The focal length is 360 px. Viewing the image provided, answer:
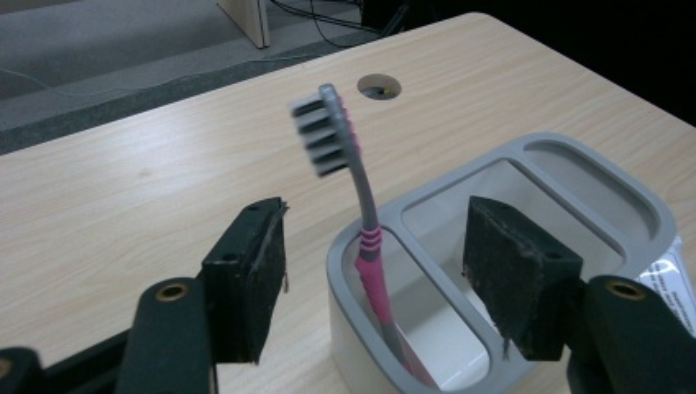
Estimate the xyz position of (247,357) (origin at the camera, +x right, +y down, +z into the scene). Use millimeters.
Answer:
(-20, 33, 72)

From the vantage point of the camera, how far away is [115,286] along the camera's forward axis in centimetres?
24.0

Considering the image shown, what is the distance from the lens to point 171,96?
4.551ft

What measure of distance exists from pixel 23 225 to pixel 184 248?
127mm

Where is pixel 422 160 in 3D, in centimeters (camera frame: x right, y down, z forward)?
(7.1, -3.3, 32.9)

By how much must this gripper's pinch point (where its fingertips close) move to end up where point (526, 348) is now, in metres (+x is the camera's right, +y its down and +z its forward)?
(0.027, 0.025, -0.039)

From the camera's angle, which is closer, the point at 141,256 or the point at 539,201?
the point at 539,201

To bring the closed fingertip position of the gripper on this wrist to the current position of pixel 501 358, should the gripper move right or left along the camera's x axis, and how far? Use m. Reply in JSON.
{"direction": "right", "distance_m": 0.040}

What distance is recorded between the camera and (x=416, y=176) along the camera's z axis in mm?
316

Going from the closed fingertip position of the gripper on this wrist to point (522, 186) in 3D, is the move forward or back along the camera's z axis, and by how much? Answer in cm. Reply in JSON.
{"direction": "forward", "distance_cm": 6.5}

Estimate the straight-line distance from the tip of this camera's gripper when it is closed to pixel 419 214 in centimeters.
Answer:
5.5

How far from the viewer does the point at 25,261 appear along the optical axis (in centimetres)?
24.9

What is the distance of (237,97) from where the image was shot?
1.224ft

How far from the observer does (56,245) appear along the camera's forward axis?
25.8cm

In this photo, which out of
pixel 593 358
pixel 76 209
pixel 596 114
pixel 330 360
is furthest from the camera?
pixel 596 114

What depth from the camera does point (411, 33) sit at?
1.551 feet

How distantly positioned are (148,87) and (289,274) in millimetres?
1460

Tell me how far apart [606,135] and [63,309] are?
48.6 centimetres

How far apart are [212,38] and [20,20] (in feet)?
3.00

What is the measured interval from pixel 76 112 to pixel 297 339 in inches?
58.90

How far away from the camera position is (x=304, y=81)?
39.7cm

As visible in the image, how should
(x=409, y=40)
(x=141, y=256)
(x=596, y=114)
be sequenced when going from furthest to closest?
1. (x=409, y=40)
2. (x=596, y=114)
3. (x=141, y=256)

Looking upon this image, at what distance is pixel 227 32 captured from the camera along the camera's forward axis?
1707mm

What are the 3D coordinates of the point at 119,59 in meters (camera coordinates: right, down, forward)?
(-0.979, -0.587, 1.519)

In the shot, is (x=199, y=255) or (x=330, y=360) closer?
(x=330, y=360)

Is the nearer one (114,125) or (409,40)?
(114,125)

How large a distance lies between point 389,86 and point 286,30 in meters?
1.53
